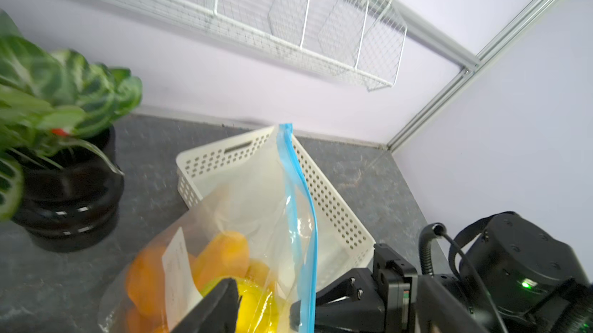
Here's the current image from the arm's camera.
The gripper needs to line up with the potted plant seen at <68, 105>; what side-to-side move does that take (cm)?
left: 19.1 centimetres
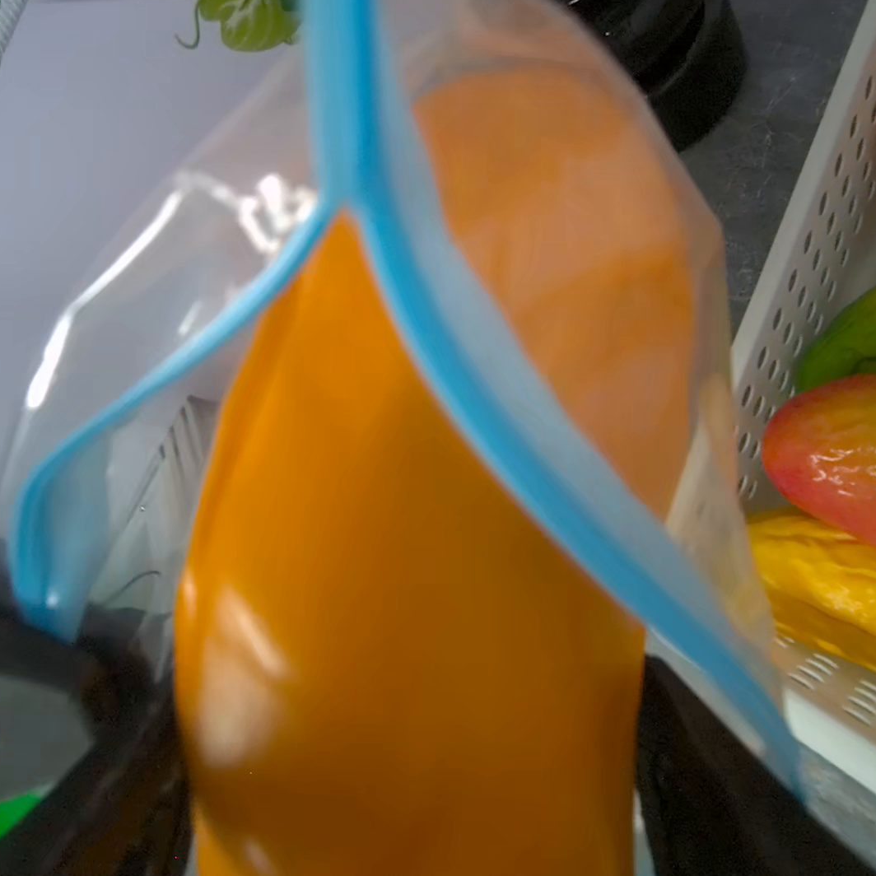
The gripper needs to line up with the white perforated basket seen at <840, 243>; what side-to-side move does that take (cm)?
right: 17.7 centimetres
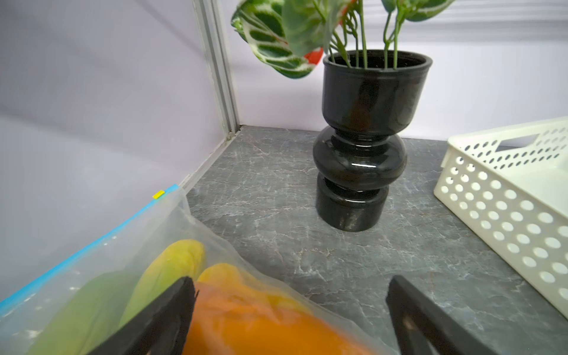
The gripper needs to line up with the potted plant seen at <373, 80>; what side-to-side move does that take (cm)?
right: 6.8 centimetres
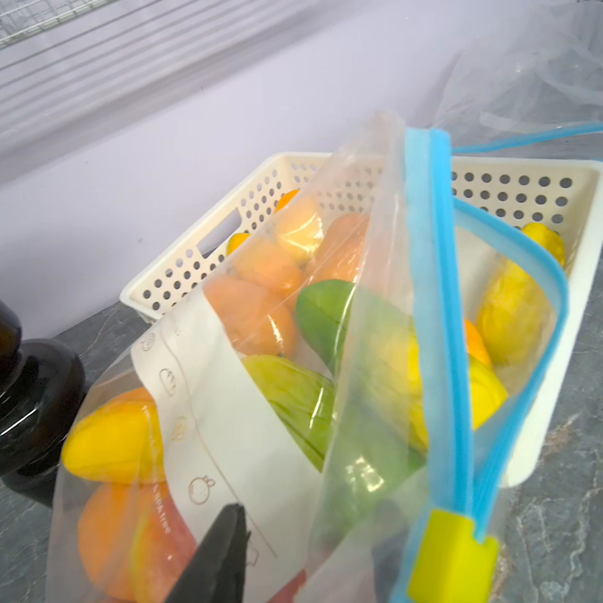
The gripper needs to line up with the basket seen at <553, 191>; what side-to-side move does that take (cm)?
right: 20.8 centimetres
